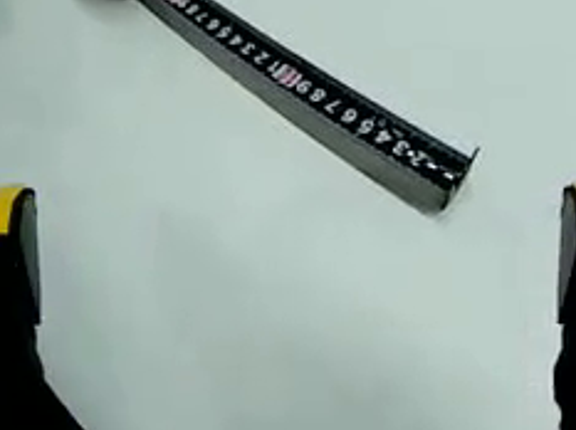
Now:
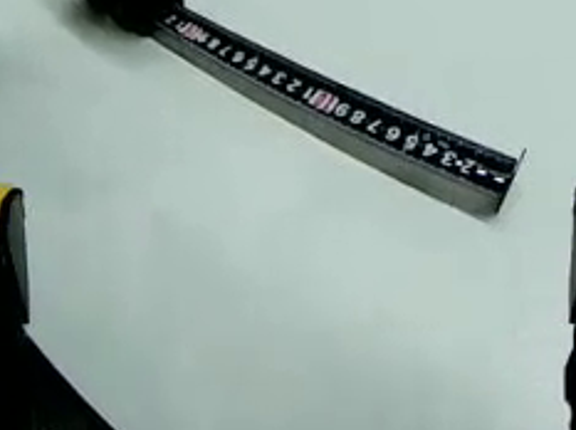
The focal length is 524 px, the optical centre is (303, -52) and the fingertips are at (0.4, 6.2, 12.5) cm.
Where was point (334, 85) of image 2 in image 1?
[300, 61]
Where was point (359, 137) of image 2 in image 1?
[316, 115]
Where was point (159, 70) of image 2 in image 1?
[140, 32]
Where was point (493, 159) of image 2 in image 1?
[445, 154]
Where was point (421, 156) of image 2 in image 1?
[373, 142]
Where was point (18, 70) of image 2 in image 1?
[10, 21]
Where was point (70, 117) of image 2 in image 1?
[53, 72]
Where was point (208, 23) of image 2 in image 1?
out of view
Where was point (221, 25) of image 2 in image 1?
out of view
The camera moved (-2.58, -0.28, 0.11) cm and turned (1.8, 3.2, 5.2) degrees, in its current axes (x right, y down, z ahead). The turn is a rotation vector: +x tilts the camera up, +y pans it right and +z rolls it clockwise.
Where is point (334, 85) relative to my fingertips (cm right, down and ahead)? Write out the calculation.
Same point in image 1: (300, 61)
Lens distortion: small
Corrected for the turn = (300, 61) rotated by (-1.8, -3.2, -5.2) degrees = (282, 80)
Parallax in x = 282 - 334 = -52 px
Pixels from centre = 282 - 303 = -21 px
Depth = (focal length * move right - pixels from centre * move ahead) / parallax = (524 * (-2.58) - (-21) * 0.11) / (-52) = (-1351.92 - (-2.31)) / (-52) = -1349.61 / (-52) = 26.0 cm
Right of the camera ≈ 1.6 cm
Down from the camera ≈ 7.0 cm
From the fingertips = (right, down, depth) - fingertips = (1.6, 7.0, 26.0) - (0.4, 6.2, 12.5) = (1.2, 0.8, 13.5) cm
Is that point where the fingertips would close? no
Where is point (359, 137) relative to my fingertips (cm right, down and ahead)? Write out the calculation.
Same point in image 1: (316, 115)
Lens distortion: small
Corrected for the turn = (316, 115) rotated by (-1.8, -3.2, -5.2) degrees = (303, 133)
Parallax in x = 303 - 359 = -56 px
Pixels from centre = 303 - 303 = 0 px
Depth = (focal length * move right - pixels from centre * move ahead) / parallax = (524 * (-2.58) - 0 * 0.11) / (-56) = (-1351.92 - 0) / (-56) = -1351.92 / (-56) = 24.1 cm
Right of the camera ≈ 2.7 cm
Down from the camera ≈ 9.1 cm
From the fingertips = (right, down, depth) - fingertips = (2.7, 9.1, 24.1) - (0.4, 6.2, 12.5) = (2.3, 2.9, 11.6) cm
Is that point where the fingertips would close? no
